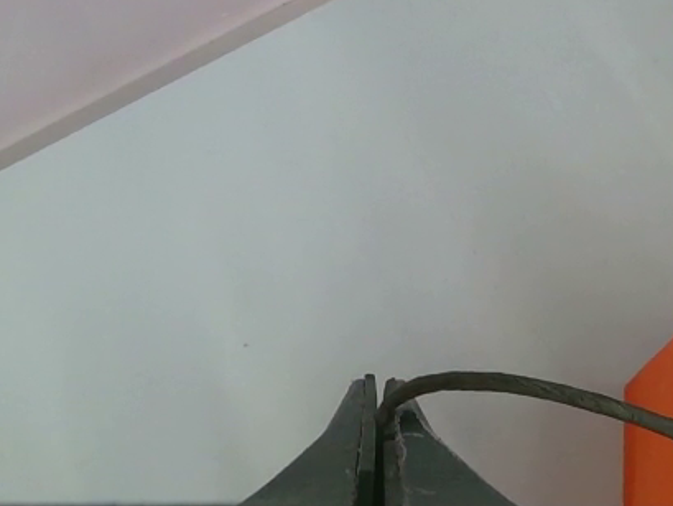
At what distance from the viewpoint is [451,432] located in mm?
398

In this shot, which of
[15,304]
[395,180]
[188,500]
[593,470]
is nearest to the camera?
[593,470]

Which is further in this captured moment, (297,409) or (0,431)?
(0,431)

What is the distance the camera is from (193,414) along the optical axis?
0.45 metres

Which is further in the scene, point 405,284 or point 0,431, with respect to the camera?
point 0,431

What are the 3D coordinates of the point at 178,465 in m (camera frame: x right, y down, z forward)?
(-0.108, 0.146, 0.439)

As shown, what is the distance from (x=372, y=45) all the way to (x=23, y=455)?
0.41 metres

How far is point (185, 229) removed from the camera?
19.82 inches

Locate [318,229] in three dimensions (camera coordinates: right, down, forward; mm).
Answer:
(-12, -16, 474)

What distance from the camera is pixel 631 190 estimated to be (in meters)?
0.42

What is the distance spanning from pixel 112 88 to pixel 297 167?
0.630 feet

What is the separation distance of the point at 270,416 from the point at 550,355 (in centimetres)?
19.1

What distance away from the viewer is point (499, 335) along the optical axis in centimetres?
41.2

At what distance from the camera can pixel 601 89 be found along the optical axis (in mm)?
455

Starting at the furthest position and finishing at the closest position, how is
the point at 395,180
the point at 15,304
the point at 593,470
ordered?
the point at 15,304
the point at 395,180
the point at 593,470

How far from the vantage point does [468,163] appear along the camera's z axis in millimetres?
461

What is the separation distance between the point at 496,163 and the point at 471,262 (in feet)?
0.25

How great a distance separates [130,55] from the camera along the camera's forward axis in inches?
22.04

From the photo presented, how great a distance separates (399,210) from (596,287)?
0.479ft

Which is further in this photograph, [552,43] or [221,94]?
[221,94]

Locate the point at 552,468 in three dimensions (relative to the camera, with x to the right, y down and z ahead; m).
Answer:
(0.132, 0.132, 0.375)

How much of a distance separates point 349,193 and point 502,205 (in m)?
0.11

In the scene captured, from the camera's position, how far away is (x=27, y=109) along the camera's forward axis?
0.57m
